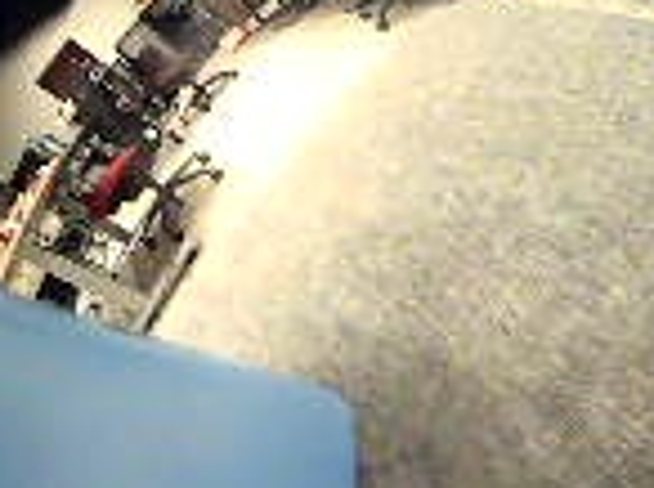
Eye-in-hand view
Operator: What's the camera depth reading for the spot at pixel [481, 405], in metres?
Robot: 0.067m
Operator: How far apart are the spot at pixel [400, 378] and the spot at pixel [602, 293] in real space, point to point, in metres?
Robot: 0.055m
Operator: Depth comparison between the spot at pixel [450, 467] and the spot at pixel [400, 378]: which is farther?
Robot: the spot at pixel [400, 378]
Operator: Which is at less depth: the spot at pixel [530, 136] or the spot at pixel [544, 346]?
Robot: the spot at pixel [544, 346]
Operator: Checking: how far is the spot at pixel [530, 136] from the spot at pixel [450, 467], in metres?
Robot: 0.103m
